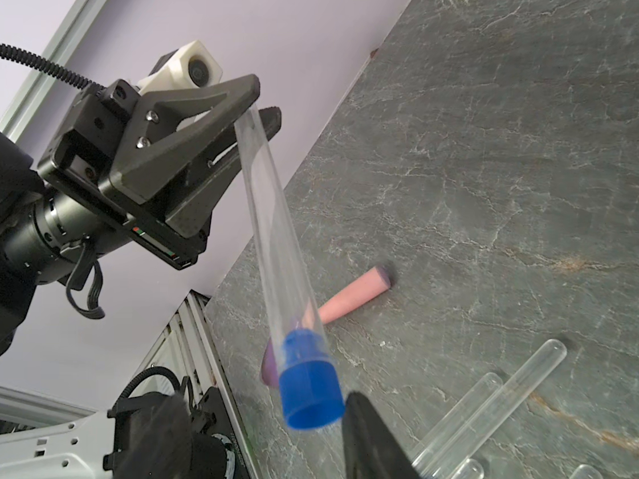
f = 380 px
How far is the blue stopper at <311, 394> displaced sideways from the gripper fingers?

0.011m right

